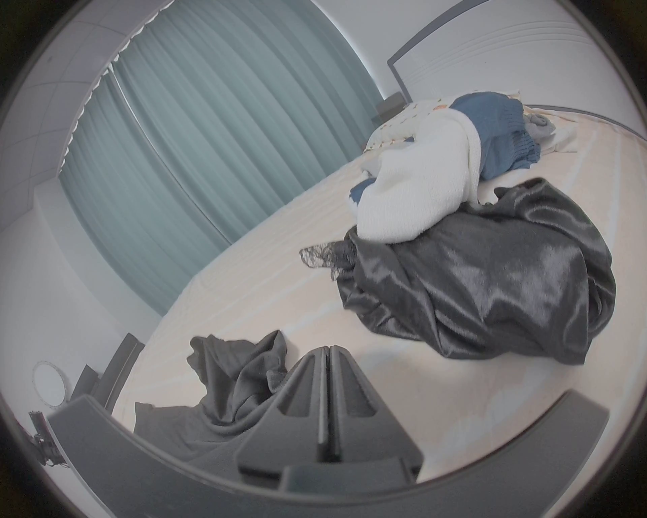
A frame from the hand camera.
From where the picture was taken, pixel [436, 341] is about ninety-one millimetres away.
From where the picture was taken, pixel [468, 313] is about eighty-two millimetres away.
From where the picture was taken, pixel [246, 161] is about one thousand one hundred thirty-two millimetres away.
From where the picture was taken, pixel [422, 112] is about four hundred forty-four millimetres away.
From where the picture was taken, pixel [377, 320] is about one hundred thirty-two millimetres away.
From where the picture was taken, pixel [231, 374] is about one hundred forty-three millimetres away.
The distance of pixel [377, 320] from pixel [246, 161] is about one thousand four hundred six millimetres.
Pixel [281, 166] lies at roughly one thousand one hundred ninety-one millimetres from the camera.
